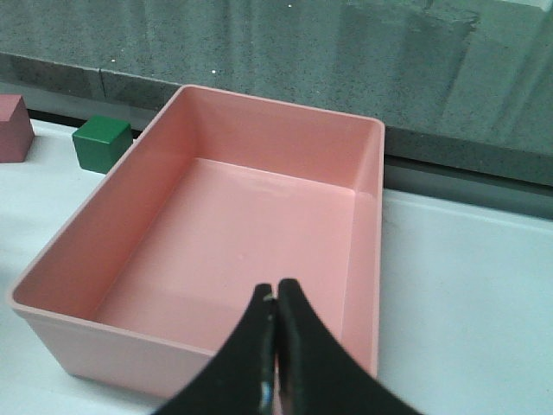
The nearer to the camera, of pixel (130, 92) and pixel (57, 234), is pixel (57, 234).
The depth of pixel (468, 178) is 51.0 cm.
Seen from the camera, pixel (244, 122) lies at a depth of 50.3 cm.
